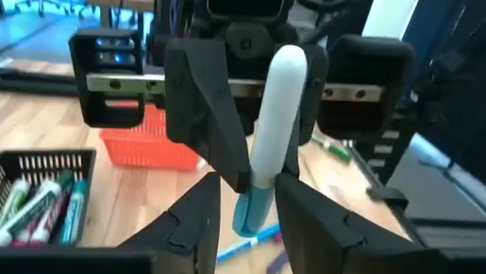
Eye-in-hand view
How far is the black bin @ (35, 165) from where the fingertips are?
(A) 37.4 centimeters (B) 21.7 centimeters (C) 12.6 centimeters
(A) 37.4 centimeters
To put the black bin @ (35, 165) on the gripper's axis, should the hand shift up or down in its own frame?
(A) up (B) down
(B) down
